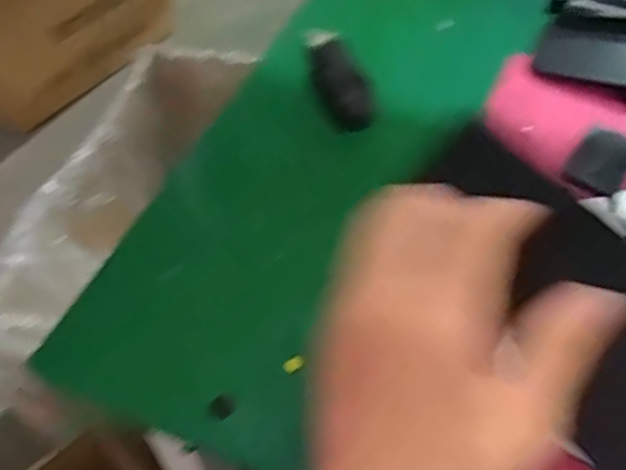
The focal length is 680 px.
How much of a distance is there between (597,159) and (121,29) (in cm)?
144.5

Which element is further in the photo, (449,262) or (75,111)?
(75,111)

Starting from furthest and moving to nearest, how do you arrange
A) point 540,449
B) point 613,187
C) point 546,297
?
1. point 613,187
2. point 546,297
3. point 540,449

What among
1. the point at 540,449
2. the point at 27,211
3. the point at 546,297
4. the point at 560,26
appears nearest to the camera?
the point at 540,449

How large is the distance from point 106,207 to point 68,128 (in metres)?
0.526

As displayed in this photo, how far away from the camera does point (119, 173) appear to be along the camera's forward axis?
3.218 ft

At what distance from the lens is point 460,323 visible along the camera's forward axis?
0.719 ft

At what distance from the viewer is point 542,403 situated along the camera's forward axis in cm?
21.9

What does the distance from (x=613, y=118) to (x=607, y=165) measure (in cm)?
5.3

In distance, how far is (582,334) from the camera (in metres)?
0.227

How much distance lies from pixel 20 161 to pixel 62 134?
0.098 meters

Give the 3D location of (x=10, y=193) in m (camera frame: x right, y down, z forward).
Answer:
(-0.594, -0.082, 1.353)

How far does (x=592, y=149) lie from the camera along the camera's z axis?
389mm

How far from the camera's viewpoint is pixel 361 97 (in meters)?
0.438

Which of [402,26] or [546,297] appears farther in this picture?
[402,26]

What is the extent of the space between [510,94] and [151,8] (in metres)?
1.410

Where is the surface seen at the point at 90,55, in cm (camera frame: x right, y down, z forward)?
(-49.5, -40.1, 153.0)

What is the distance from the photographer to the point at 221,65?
1064mm

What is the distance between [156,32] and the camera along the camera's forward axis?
1.701m

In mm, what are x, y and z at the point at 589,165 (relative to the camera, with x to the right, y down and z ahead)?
(160, -40, 386)

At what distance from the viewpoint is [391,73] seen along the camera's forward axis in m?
0.639

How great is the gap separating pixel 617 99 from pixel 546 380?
0.279 meters

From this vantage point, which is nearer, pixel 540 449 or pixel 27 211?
pixel 540 449
